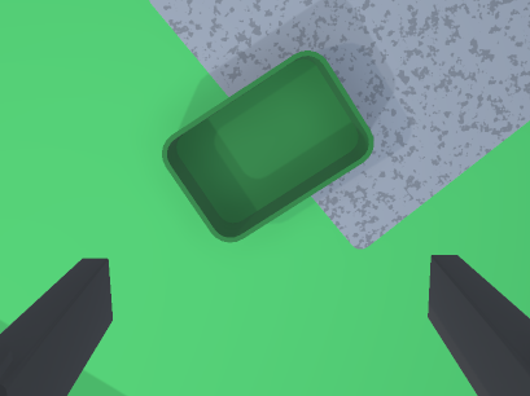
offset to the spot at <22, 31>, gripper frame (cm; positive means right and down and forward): -20.6, -8.2, 30.9
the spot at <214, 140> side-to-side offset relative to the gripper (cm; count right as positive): -4.6
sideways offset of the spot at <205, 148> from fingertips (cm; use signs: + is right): -5.4
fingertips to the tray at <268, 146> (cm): 30.3
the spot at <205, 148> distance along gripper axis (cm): 30.2
